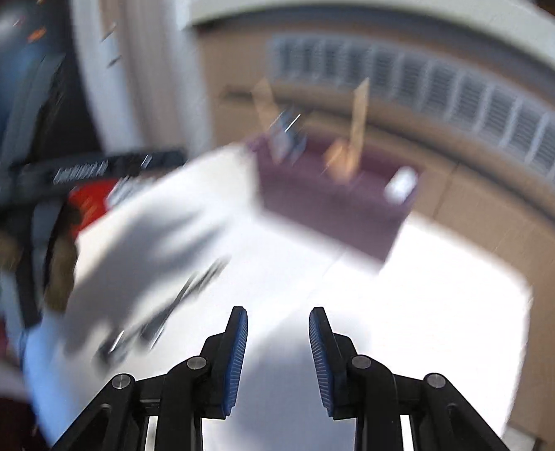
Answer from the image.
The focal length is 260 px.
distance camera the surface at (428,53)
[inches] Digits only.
7.9

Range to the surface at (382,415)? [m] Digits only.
0.049

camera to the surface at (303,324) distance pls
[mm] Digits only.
223

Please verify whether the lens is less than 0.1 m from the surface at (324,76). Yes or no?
No

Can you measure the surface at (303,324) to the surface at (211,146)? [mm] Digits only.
487

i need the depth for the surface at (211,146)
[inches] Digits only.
22.7

